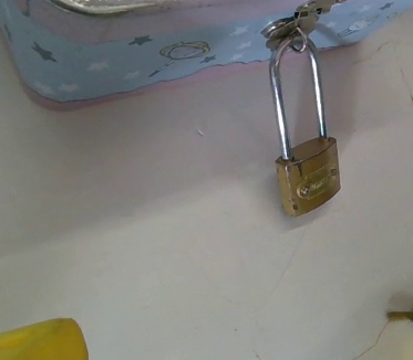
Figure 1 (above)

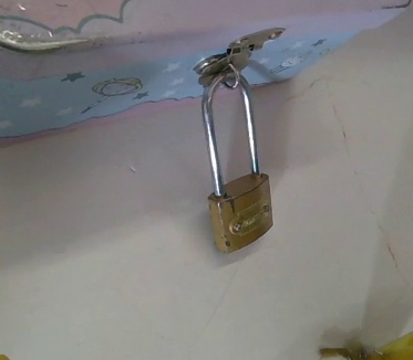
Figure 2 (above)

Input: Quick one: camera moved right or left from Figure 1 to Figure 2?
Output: right
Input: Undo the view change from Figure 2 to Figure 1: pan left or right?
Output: right
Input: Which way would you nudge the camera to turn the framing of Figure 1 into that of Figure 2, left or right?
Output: right
